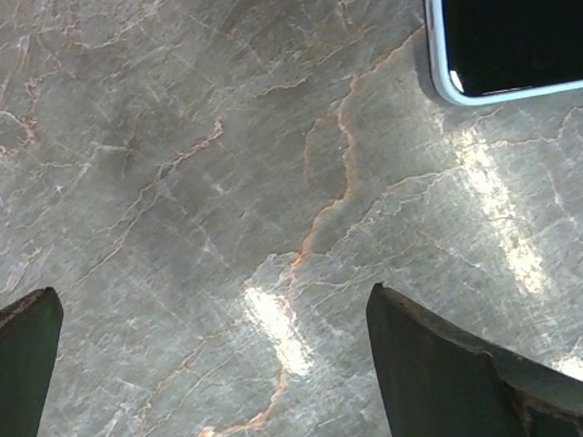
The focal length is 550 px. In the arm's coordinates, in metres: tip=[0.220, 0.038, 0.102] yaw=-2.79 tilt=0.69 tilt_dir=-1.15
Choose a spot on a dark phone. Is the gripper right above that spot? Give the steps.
Dark phone: at (579, 4)
Where the gripper would land: (228, 234)
Gap right in the picture ~ 0.137 m
Gap up in the picture ~ 0.095 m
Picture right, in the arm's axes = (cos(yaw), sin(yaw)) = (cos(-2.79), sin(-2.79)) = (-0.939, -0.344)
Picture up, in the arm's axes = (-sin(yaw), cos(yaw)) = (0.344, -0.939)
Move = gap right * picture right + gap up * picture up = 0.137 * (-0.939, -0.344) + 0.095 * (0.344, -0.939) = (-0.096, -0.136) m
Goal = tip + move = (0.220, 0.038) + (-0.096, -0.136) = (0.124, -0.098) m
Distance to move = sqrt((-0.096)**2 + (-0.136)**2) = 0.166 m
Lined up (within 0.02 m)? 0.166 >= 0.02, so no
